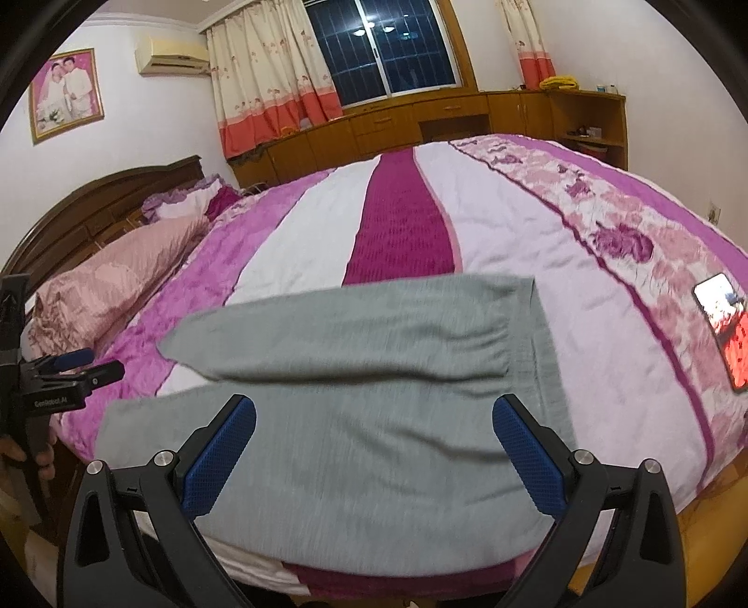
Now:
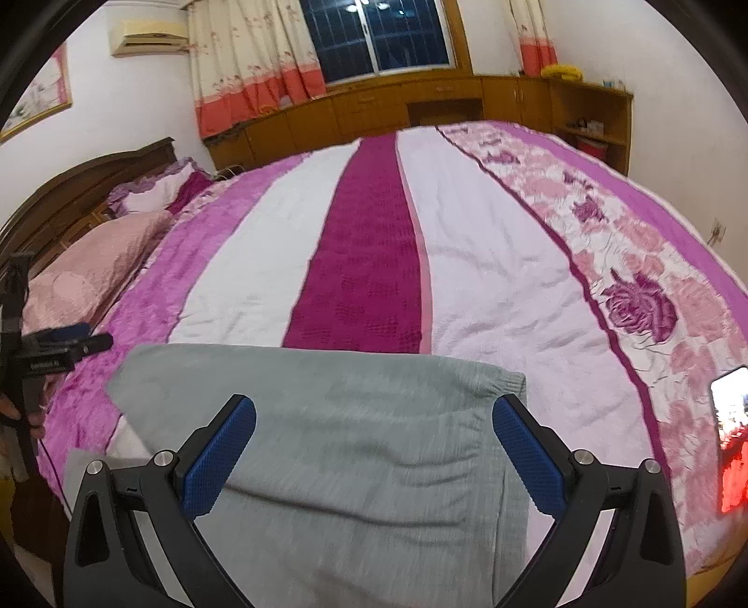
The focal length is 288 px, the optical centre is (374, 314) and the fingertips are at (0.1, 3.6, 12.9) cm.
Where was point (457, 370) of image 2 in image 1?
[484, 278]
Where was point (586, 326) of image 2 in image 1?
[577, 252]
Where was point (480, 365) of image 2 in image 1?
[501, 274]
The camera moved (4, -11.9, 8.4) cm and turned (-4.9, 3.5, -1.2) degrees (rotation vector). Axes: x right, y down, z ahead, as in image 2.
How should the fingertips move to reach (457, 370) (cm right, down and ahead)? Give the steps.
Match in image 1: (484, 278)
Lens distortion: small
With the camera's turn undone = (484, 278) rotated by (4.9, -3.5, 1.2) degrees = (467, 256)
Disparity in y = 256 - 370 = -114 px
Pixels from centre = 256 - 314 = -58 px
Depth = (focal length × move down - pixels from centre × move ahead) / disparity = (288 × (-11.9) - (-58) × 8.4) / (-114) = (-3427.2 - (-487.2)) / (-114) = -2940 / (-114) = 25.8 cm
Right of the camera ≈ 7.8 cm
Down from the camera ≈ 5.2 cm
Offset = (right, down, depth) - fingertips = (7.8, 5.2, 25.8) - (0.1, 3.6, 12.9) = (7.7, 1.6, 12.9) cm
Between the fingers? no
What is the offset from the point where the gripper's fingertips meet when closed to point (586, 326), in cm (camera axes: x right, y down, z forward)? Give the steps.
Match in image 1: (577, 252)
Lens distortion: too large to triangulate
Depth ≈ 24.7 cm
Right of the camera ≈ 22.6 cm
Down from the camera ≈ 1.3 cm
Offset = (right, down, depth) - fingertips = (22.6, 1.3, 24.7) - (0.1, 3.6, 12.9) = (22.5, -2.3, 11.8) cm
Between the fingers? no
